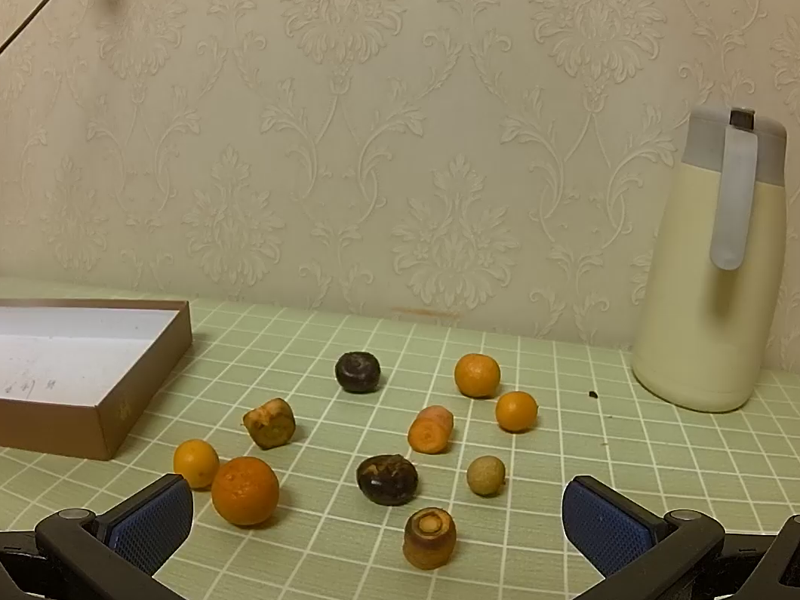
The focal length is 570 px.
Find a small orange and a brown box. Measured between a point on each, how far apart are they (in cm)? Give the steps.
Small orange: at (247, 484), depth ≈ 32.6 cm
Brown box: at (46, 376), depth ≈ 49.2 cm
Offset across the image ≈ 25.7 cm
Depth offset = 49.2 − 32.6 = 16.6 cm
Total distance = √(offset across the image² + depth offset²) = √(25.7² + 16.6²) = 30.6 cm
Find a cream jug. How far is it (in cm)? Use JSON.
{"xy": [721, 239], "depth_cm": 37.1}
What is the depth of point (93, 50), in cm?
61.1
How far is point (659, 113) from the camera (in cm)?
50.1
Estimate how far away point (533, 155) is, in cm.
55.5
